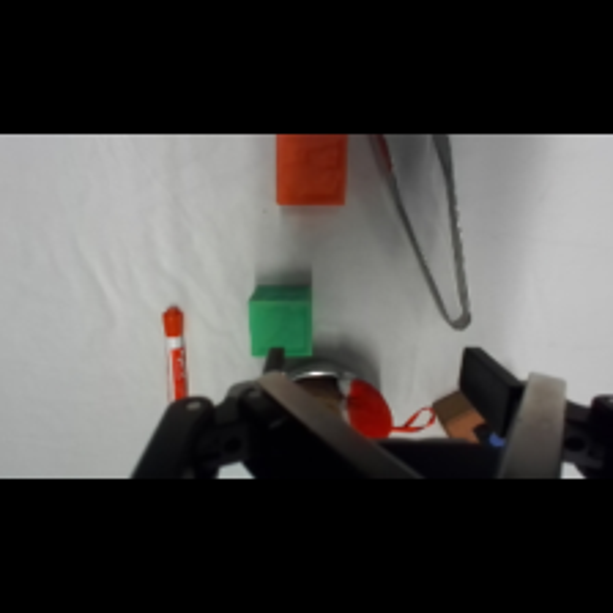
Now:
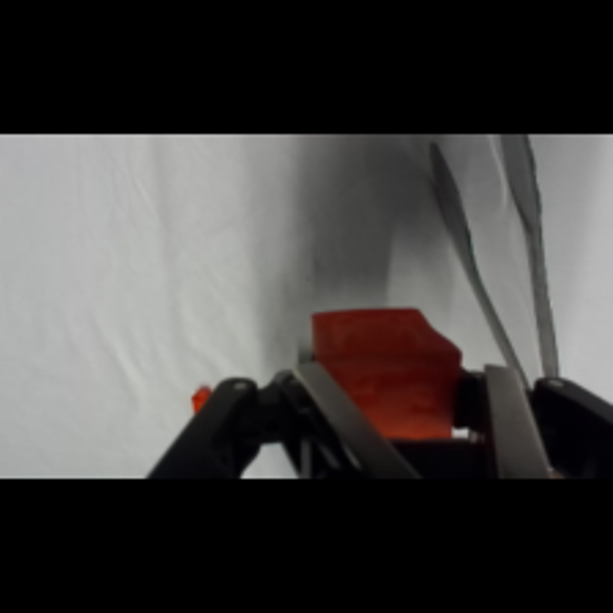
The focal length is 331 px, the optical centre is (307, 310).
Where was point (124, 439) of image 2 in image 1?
[102, 353]
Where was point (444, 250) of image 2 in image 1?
[378, 189]
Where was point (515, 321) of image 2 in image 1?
[436, 253]
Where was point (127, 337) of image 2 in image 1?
[105, 259]
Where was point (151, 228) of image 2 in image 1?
[127, 159]
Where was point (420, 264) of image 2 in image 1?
[358, 200]
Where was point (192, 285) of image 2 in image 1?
[164, 213]
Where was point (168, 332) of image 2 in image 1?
[142, 255]
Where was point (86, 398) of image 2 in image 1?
[67, 314]
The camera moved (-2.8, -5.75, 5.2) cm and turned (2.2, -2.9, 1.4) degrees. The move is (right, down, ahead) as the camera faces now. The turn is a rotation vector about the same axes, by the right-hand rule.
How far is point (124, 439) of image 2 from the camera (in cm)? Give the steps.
Same point in image 1: (102, 353)
Lens distortion: small
Corrected for the turn = (102, 353) rotated by (-2.2, 2.9, -1.4) degrees = (125, 369)
Parallax in y = 369 - 439 = -70 px
Pixels from centre = 369 - 310 = 59 px
Depth = (focal length * move down - pixels from centre * move ahead) / parallax = (331 * (-5.75) - 59 * 5.2) / (-70) = (-1903.25 - 306.8) / (-70) = -2210.05 / (-70) = 31.6 cm
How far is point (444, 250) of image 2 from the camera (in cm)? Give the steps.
Same point in image 1: (378, 189)
Lens distortion: small
Corrected for the turn = (378, 189) rotated by (-2.2, 2.9, -1.4) degrees = (392, 200)
Parallax in x = 392 - 444 = -52 px
Pixels from centre = 392 - 307 = 85 px
Depth = (focal length * move right - pixels from centre * move ahead) / parallax = (331 * (-2.8) - 85 * 5.2) / (-52) = (-926.8 - 442) / (-52) = -1368.8 / (-52) = 26.3 cm
